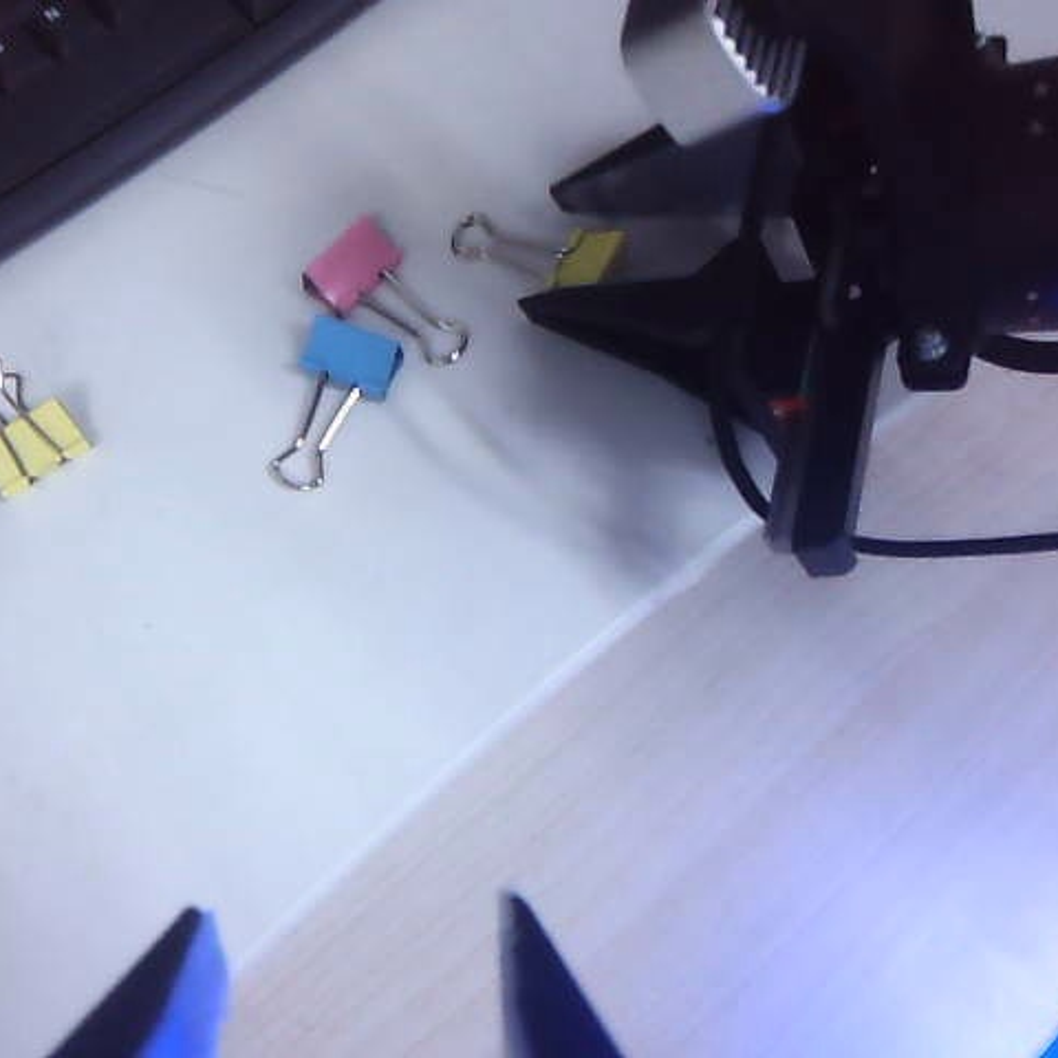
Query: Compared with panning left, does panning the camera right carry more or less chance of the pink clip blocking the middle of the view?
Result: less
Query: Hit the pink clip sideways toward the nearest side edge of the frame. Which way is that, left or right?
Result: left
